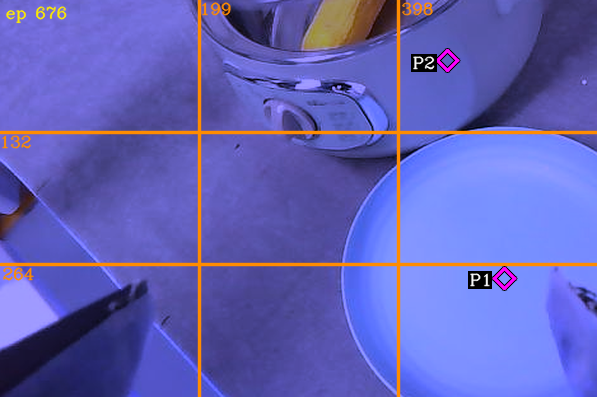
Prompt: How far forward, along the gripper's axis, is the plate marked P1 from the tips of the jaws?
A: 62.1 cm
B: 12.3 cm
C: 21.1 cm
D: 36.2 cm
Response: C

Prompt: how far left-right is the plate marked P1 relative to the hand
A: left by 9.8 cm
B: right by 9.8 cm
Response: B

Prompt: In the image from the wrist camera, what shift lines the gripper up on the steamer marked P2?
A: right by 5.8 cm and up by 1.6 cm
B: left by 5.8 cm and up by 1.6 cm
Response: A

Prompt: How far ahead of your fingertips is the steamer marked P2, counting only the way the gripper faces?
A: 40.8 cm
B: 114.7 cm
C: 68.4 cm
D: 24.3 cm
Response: D

